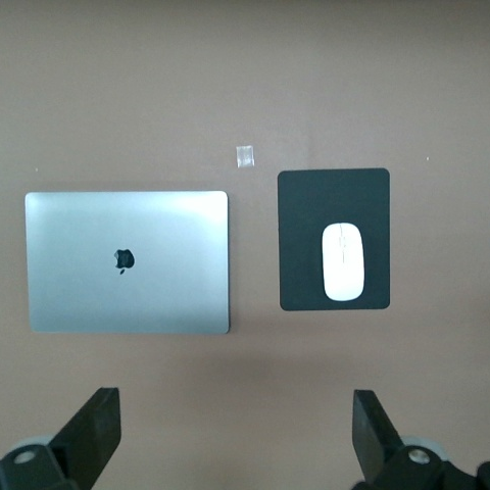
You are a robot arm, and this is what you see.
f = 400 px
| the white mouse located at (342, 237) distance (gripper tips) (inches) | 17.1 |
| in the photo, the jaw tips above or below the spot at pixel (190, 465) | above |
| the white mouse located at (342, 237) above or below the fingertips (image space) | above |
